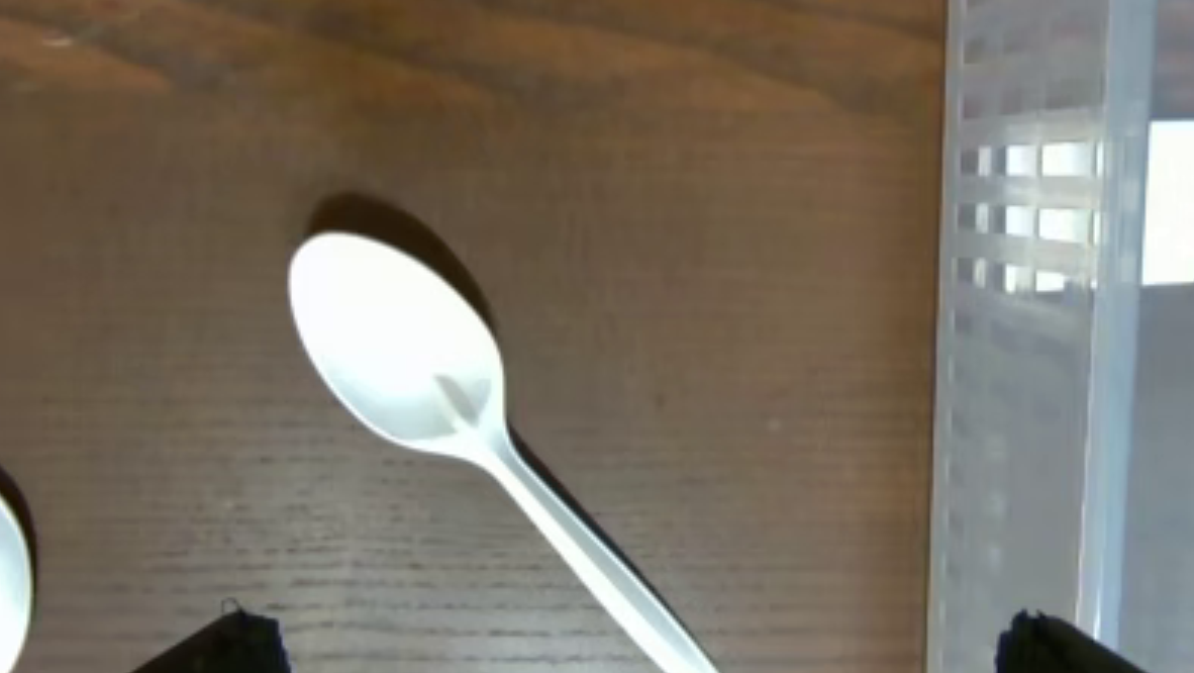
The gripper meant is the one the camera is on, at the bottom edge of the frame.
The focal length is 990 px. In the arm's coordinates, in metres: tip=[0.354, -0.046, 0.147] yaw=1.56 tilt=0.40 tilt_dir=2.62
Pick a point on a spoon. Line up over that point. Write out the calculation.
Spoon: at (398, 344)
Spot straight below the gripper: (503, 388)
Error right in the picture ~ -0.025 m
Error up in the picture ~ 0.012 m
Picture right, in the arm's axes = (cos(yaw), sin(yaw)) = (cos(1.56), sin(1.56)) = (0.011, 1.000)
Picture up, in the arm's axes = (-sin(yaw), cos(yaw)) = (-1.000, 0.011)
Move = error right * picture right + error up * picture up = -0.025 * (0.011, 1.000) + 0.012 * (-1.000, 0.011) = (-0.012, -0.025) m
Target = tip + move = (0.354, -0.046) + (-0.012, -0.025) = (0.342, -0.071) m
Distance to move = sqrt((-0.012)**2 + (-0.025)**2) = 0.028 m
Lined up to begin with (within 0.02 m)? 0.028 >= 0.02, so no
